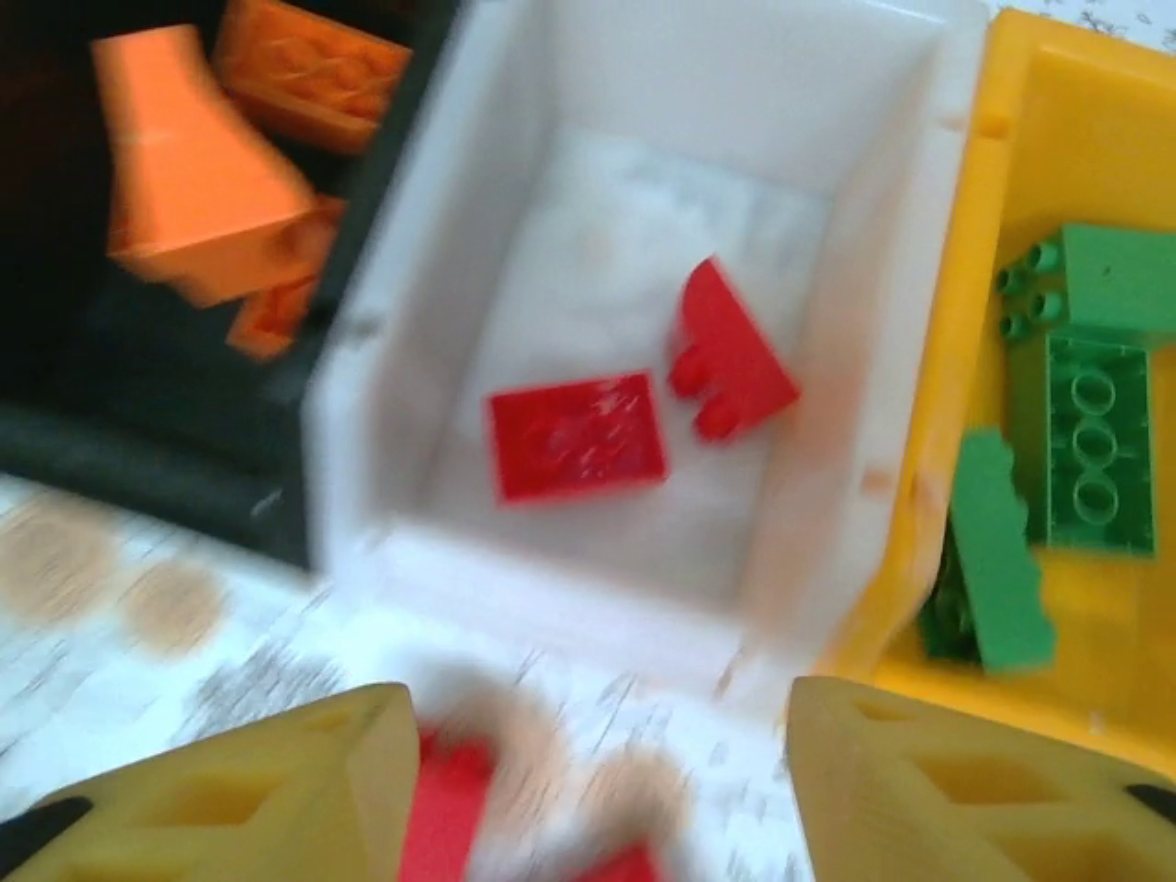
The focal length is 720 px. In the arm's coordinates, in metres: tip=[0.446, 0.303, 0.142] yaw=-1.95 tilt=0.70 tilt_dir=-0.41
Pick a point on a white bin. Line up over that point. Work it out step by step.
White bin: at (552, 585)
Spot straight below the gripper: (590, 670)
Error right in the image ≈ -0.010 m
Error up in the image ≈ 0.022 m
Image right, in the arm's axes = (cos(yaw), sin(yaw)) = (cos(-1.95), sin(-1.95)) = (-0.370, -0.929)
Image up, in the arm's axes = (-sin(yaw), cos(yaw)) = (0.929, -0.370)
Move = error right * image right + error up * image up = -0.010 * (-0.370, -0.929) + 0.022 * (0.929, -0.370) = (0.024, 0.001) m
Goal = tip + move = (0.446, 0.303) + (0.024, 0.001) = (0.470, 0.304) m
Distance to move = sqrt(0.024^2 + 0.001^2) = 0.024 m
Lined up to begin with (within 0.02 m)? 0.024 >= 0.02, so no
